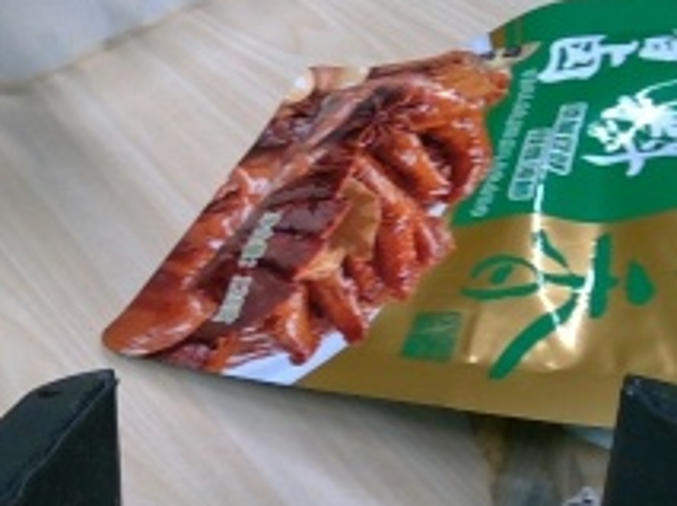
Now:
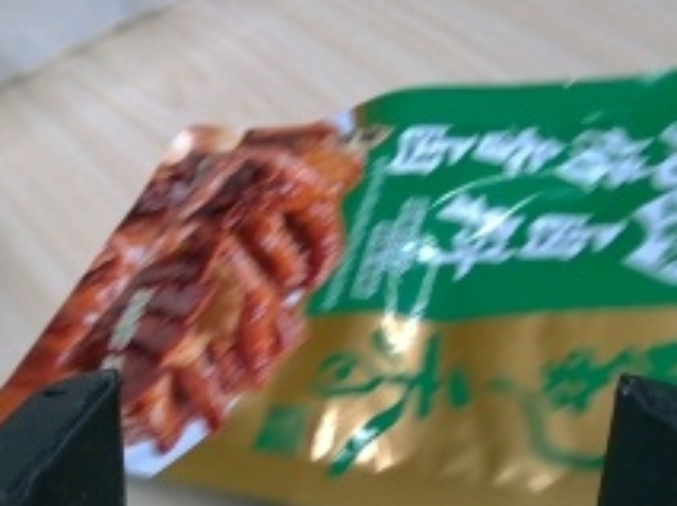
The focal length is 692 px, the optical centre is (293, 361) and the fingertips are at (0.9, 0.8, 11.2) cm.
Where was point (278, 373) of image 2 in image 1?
[424, 282]
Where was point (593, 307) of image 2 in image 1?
out of view
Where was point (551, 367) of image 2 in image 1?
out of view
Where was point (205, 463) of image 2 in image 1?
[346, 371]
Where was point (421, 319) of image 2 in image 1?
[588, 219]
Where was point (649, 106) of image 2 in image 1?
out of view
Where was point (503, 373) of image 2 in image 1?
out of view
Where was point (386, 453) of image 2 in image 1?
[556, 352]
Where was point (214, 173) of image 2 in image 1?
[341, 103]
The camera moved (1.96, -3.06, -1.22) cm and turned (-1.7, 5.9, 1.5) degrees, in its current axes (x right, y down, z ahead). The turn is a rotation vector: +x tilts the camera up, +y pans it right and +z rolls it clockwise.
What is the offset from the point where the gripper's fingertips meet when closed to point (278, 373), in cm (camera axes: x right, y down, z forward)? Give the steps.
In image 1: (424, 282)
Lens distortion: small
With the camera's turn undone = (424, 282) rotated by (1.7, -5.9, -1.5) degrees = (349, 260)
Parallax in y = 260 - 373 = -113 px
Pixels from centre = 260 - 361 = -101 px
Depth = (focal length * move down - pixels from centre * move ahead) / parallax = (692 * (-3.06) - (-101) * (-1.22)) / (-113) = (-2117.52 - 123.22) / (-113) = -2240.74 / (-113) = 19.8 cm
Right of the camera = (x - centre x) * depth / focal length = (278 - 293) * 19.8 / 692 = -0.4 cm
Down from the camera = (y - centre y) * depth / focal length = (373 - 361) * 19.8 / 692 = 0.3 cm
From the fingertips = (right, down, depth) - fingertips = (-0.4, 0.3, 19.8) - (0.9, 0.8, 11.2) = (-1.3, -0.5, 8.6) cm
Would the fingertips close on that exact spot? no
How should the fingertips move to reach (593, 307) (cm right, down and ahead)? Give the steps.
In image 1: out of view, so can't triangulate
Depth ~ 16.5 cm
Right of the camera = (x - centre x) * depth / focal length = (593 - 293) * 16.5 / 692 = 7.2 cm
Down from the camera = (y - centre y) * depth / focal length = (307 - 361) * 16.5 / 692 = -1.3 cm
From the fingertips = (right, down, depth) - fingertips = (7.2, -1.3, 16.5) - (0.9, 0.8, 11.2) = (6.3, -2.1, 5.3) cm
Would the fingertips close on that exact spot? no
